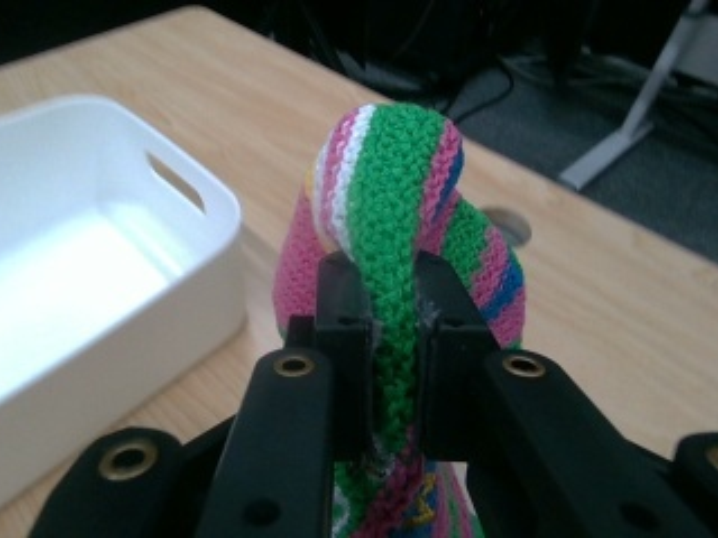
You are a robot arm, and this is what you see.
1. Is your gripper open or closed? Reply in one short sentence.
My gripper is closed on something between its fingers.
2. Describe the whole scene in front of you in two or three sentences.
My dark gripper is pinching a knitted, striped fabric item in green, pink, white and blue above a light wooden table. A white plastic container with a handle slot sits on the left. Beyond the table there is a dark floor with cables and a grey metal leg.
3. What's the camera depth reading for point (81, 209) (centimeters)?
38.1 cm.
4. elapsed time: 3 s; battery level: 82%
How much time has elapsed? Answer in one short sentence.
The elapsed time is 3 seconds.
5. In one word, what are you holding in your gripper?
Cloth
